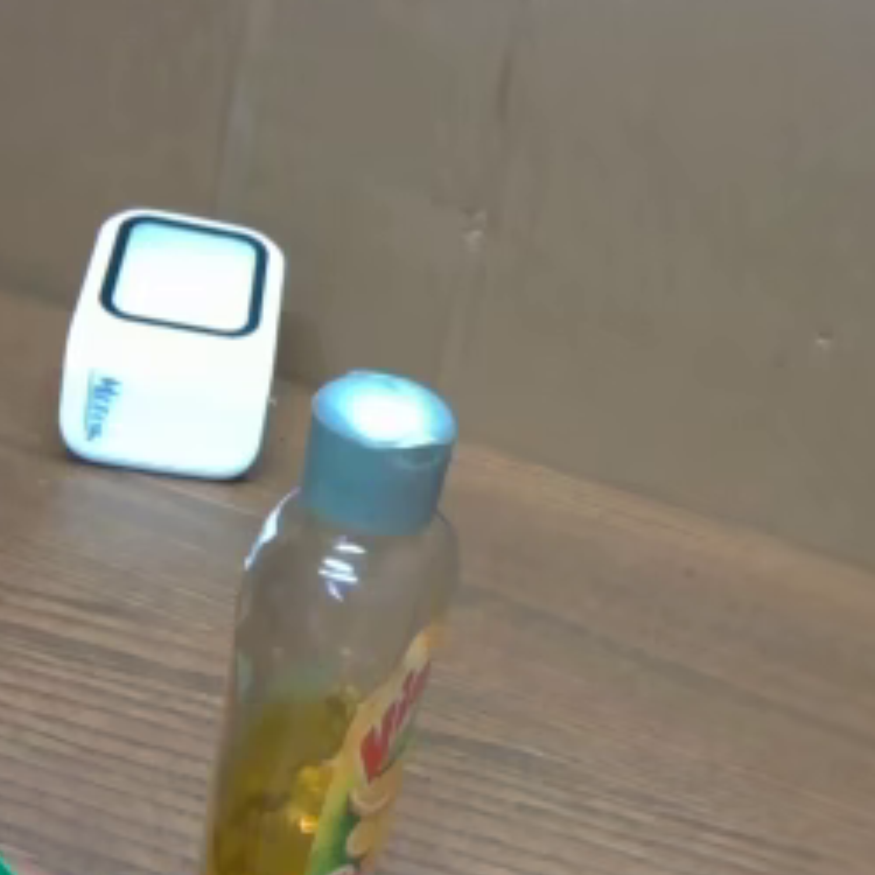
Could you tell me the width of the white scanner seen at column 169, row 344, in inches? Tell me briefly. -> 3.6 inches or so.
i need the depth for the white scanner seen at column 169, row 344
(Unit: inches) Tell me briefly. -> Approximately 19.9 inches.
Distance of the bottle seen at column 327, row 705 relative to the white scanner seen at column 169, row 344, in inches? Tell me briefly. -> roughly 12.1 inches
